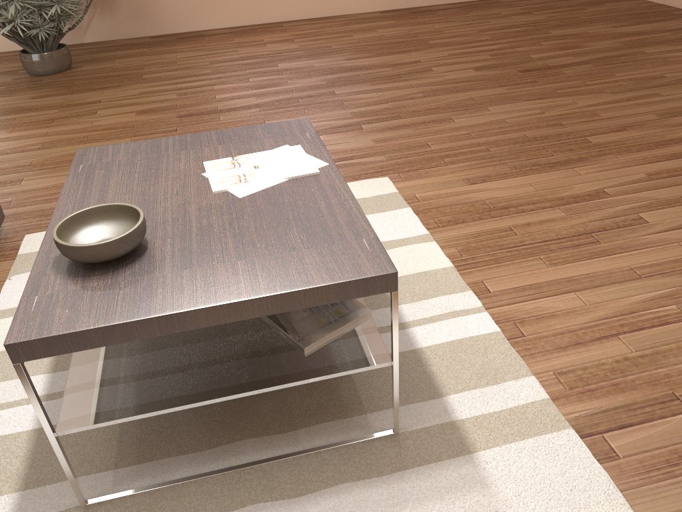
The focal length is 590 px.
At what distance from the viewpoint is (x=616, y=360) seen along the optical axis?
1865 mm

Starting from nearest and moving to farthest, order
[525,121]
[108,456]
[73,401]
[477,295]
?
1. [73,401]
2. [108,456]
3. [477,295]
4. [525,121]

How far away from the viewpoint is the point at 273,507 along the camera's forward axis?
1.49 metres

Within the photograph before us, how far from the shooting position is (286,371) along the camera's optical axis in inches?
60.0

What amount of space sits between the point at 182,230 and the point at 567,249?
5.21 feet

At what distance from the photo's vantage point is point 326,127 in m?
3.75

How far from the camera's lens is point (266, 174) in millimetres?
1839

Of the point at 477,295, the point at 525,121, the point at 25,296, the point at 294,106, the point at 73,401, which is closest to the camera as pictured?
the point at 25,296

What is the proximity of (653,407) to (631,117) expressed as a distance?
2.45m

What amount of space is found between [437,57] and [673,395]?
154 inches

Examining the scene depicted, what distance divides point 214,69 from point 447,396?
4169 mm

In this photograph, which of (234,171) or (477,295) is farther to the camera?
(477,295)

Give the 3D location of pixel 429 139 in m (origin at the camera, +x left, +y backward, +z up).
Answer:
(-0.52, -3.49, 0.69)

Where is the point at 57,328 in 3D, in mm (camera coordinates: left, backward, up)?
(603, -1256, -154)

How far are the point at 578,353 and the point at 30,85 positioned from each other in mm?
4930

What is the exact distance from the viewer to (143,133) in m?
3.87

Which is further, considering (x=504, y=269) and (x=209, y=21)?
(x=209, y=21)

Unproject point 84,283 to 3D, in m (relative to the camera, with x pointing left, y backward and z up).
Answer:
(0.61, -1.39, -0.07)

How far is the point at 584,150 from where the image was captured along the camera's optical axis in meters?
3.23

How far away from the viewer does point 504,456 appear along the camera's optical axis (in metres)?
1.57

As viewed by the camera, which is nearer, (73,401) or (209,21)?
(73,401)

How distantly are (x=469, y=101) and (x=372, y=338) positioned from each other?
2.84 m

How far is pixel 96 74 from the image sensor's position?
5.19 meters
